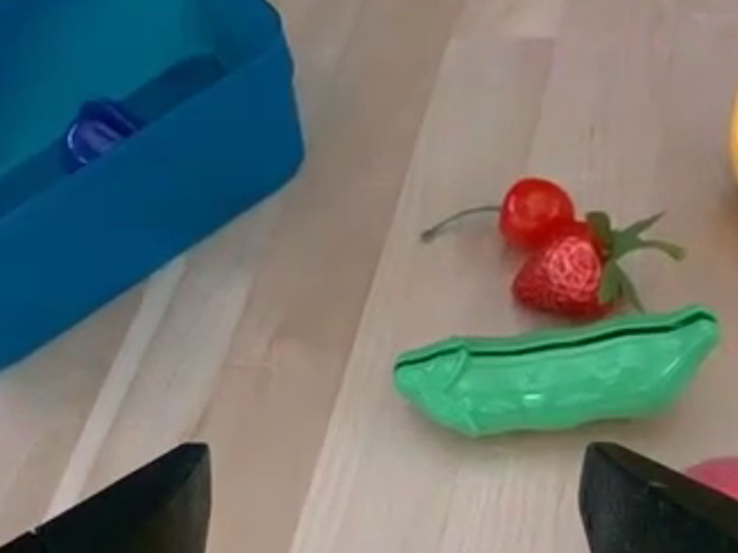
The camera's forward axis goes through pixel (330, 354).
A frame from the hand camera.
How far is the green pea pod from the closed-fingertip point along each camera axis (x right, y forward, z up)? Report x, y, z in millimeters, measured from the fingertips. (54, 101, 12)
